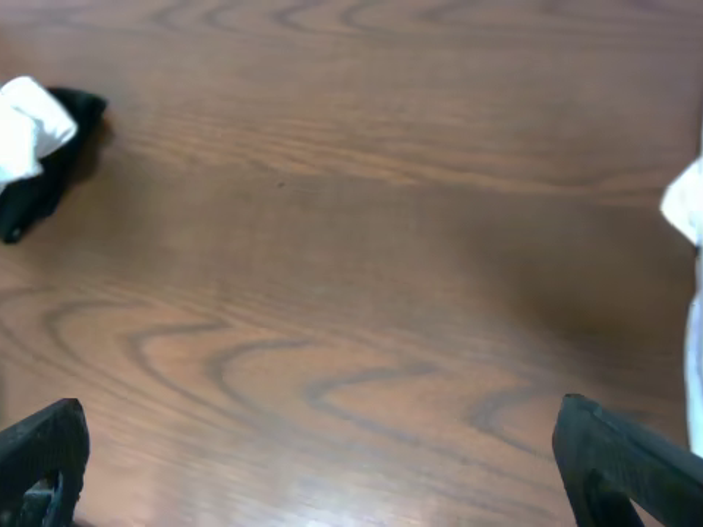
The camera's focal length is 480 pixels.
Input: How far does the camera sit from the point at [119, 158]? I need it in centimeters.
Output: Roughly 56.7 cm
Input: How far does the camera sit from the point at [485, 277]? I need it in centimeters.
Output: Roughly 43.2 cm
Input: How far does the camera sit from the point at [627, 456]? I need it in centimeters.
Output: Roughly 7.8 cm
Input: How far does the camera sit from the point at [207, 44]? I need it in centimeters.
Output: Roughly 63.0 cm
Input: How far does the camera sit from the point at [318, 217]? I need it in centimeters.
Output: Roughly 48.5 cm
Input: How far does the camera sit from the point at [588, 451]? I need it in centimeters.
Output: Roughly 8.8 cm
